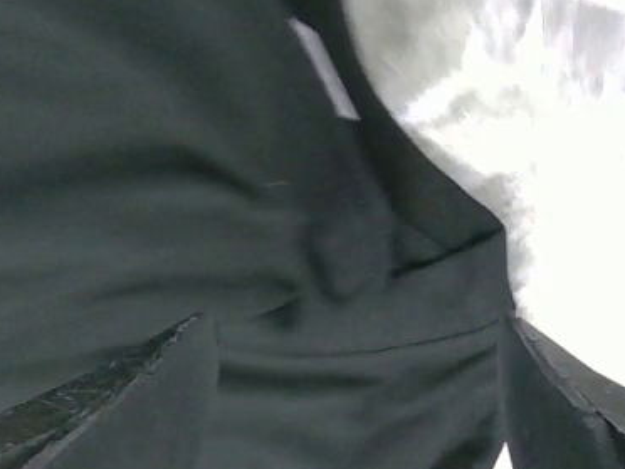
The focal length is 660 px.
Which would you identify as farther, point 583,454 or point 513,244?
point 513,244

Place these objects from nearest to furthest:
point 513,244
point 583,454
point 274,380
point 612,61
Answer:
point 583,454
point 612,61
point 513,244
point 274,380

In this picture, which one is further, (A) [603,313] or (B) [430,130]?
(A) [603,313]

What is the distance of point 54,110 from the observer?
194 millimetres

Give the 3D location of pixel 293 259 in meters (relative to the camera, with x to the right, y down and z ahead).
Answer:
(-0.006, 0.008, 0.215)

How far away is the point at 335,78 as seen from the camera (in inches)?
7.37

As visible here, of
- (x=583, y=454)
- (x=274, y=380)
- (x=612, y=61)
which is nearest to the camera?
(x=583, y=454)

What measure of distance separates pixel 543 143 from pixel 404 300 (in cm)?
6.8

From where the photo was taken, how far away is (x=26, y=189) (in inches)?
8.09

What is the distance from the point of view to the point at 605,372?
0.235 meters

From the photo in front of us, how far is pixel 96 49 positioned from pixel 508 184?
0.124m

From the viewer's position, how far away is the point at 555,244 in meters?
0.210

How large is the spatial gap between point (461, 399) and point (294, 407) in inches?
2.43

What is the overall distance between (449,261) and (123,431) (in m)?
0.137

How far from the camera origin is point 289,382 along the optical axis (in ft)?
0.784

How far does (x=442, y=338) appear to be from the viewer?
22.9 cm

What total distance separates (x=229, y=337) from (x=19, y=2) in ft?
0.387

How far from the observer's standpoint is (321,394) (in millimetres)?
241

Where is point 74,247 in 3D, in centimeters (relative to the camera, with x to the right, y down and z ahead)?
(-7.4, 0.4, 21.5)

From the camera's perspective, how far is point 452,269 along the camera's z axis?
215 mm

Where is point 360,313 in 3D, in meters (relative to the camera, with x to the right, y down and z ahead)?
(0.017, 0.027, 0.224)

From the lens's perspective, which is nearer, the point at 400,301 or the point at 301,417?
the point at 400,301

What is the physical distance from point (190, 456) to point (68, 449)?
0.053 m
